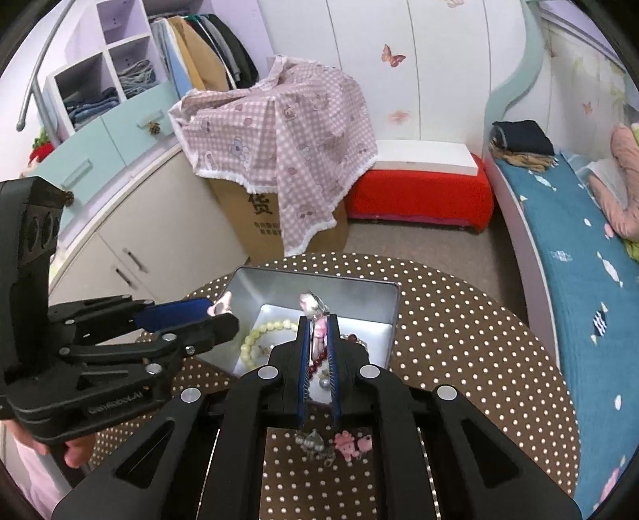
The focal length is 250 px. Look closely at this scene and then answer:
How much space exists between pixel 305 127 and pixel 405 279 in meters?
0.669

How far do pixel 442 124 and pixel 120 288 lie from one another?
5.464ft

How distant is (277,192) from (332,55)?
929 mm

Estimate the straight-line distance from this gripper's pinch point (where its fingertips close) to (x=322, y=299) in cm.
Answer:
9.0

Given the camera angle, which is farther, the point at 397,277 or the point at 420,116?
the point at 420,116

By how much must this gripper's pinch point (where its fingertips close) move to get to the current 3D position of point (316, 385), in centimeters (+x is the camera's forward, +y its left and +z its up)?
(7.2, 0.0, -6.9)

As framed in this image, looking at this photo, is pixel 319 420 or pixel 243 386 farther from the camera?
pixel 319 420

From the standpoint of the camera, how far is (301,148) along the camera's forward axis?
0.721 meters

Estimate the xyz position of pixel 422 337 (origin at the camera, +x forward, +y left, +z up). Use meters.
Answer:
(0.207, -0.099, -0.066)

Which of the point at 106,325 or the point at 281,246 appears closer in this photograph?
the point at 106,325

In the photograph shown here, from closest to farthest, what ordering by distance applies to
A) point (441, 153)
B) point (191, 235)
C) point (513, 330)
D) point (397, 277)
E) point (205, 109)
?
point (513, 330), point (397, 277), point (205, 109), point (191, 235), point (441, 153)

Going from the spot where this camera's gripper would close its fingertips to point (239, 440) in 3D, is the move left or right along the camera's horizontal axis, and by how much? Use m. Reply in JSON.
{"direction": "left", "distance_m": 0.021}

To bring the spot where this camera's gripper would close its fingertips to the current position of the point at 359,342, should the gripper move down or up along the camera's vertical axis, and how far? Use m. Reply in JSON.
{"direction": "down", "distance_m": 0.032}

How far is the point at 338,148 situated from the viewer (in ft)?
3.058

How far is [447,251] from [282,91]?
1.051 metres

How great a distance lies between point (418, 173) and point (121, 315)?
1196 mm

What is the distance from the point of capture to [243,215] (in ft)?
3.444

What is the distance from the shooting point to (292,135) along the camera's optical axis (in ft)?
2.219

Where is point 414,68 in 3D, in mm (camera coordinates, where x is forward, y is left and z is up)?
(886, -511, 1012)

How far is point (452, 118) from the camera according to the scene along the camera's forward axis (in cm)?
102.4

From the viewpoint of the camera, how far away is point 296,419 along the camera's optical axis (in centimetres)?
6.7

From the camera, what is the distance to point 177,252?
2.825 feet

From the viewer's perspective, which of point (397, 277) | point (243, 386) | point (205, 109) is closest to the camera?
point (243, 386)

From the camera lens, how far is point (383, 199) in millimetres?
1182

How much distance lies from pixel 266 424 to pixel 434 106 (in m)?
1.472

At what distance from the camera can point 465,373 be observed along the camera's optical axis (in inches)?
6.79

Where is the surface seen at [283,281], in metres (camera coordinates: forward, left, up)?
(0.217, 0.028, -0.014)
